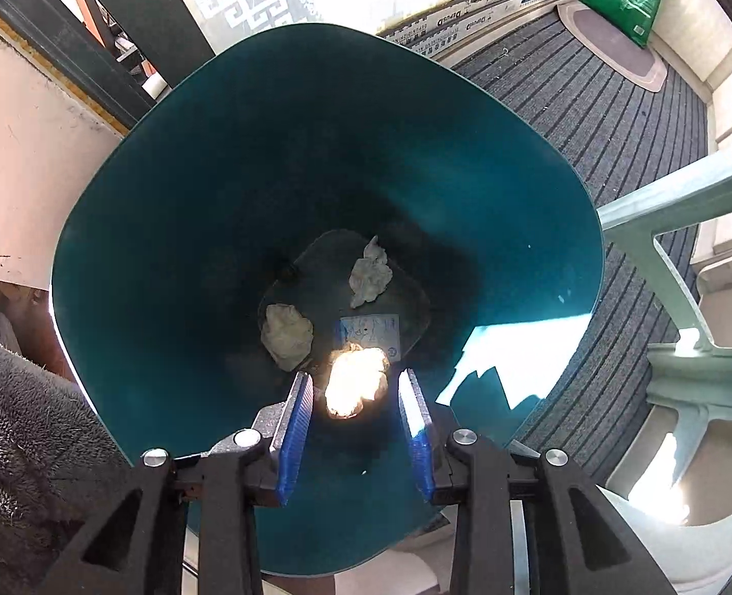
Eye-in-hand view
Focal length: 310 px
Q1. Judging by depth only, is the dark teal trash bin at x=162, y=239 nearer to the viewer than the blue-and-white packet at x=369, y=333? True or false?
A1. true

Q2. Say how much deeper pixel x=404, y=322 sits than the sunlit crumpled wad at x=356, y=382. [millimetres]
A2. 197 millimetres

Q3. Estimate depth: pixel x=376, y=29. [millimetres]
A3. 280 millimetres

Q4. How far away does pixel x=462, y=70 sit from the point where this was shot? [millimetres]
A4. 431 millimetres

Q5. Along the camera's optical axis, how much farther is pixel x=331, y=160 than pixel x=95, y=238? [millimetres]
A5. 113 millimetres

